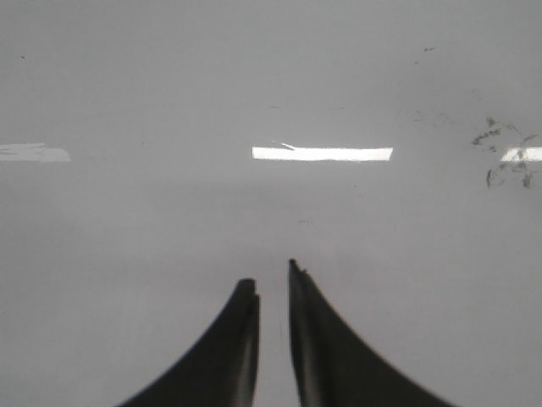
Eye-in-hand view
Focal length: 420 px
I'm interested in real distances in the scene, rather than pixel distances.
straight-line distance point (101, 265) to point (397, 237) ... 10 inches.
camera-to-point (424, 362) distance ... 14 inches.
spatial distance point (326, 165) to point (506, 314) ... 8 inches.
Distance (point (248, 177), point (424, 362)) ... 8 inches.
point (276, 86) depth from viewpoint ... 14 inches.
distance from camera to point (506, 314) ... 14 inches.
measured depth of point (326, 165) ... 14 inches.
